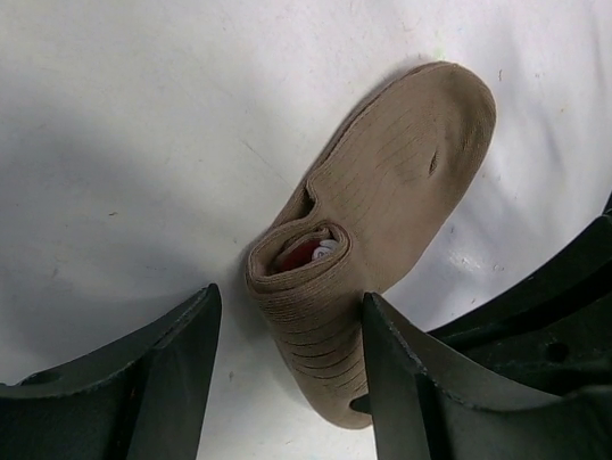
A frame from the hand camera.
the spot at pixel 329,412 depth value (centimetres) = 18.3
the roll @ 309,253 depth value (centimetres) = 16.1
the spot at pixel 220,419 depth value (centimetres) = 17.6
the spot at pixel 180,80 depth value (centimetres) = 12.5
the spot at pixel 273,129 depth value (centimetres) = 15.1
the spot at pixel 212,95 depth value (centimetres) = 13.2
